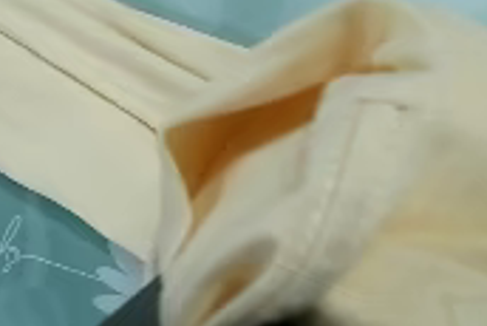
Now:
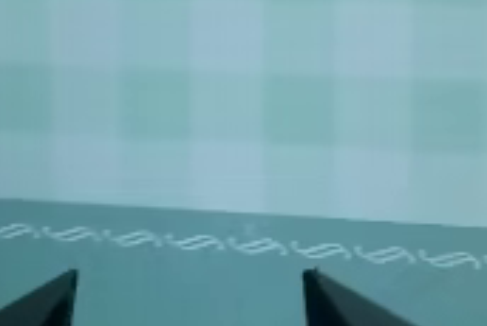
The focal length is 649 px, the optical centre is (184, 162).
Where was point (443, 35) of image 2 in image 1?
out of view
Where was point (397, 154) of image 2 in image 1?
out of view
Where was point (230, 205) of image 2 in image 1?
out of view
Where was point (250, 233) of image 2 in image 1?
out of view
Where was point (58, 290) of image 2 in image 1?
on the gripper
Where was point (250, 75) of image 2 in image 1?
out of view
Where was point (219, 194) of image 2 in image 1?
out of view
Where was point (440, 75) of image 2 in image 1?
out of view
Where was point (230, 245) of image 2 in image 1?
out of view
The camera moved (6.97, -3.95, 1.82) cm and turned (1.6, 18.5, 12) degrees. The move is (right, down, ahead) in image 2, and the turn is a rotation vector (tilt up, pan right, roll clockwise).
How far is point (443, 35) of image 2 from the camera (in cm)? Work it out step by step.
Same point in image 1: out of view, so can't triangulate
Depth ≈ 37.2 cm
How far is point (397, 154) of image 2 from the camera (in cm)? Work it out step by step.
Same point in image 1: out of view, so can't triangulate
Depth ≈ 37.8 cm
